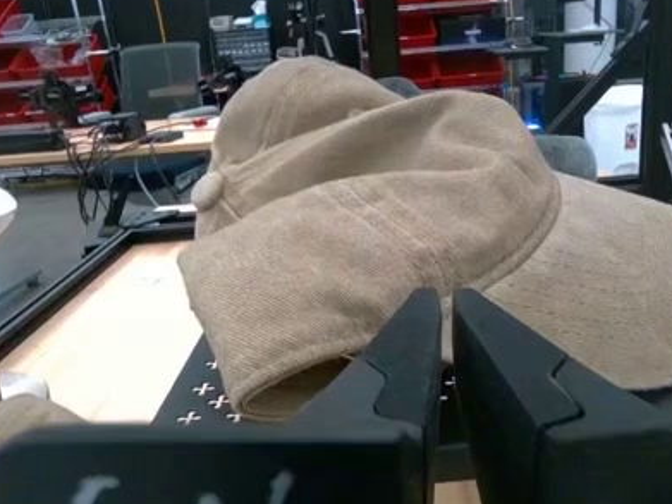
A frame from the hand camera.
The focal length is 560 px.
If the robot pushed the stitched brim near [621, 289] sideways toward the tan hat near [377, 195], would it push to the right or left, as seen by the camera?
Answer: left
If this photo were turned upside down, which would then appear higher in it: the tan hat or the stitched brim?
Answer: the stitched brim
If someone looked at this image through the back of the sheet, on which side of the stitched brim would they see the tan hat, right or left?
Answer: right
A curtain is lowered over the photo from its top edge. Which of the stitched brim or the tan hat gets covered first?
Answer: the tan hat
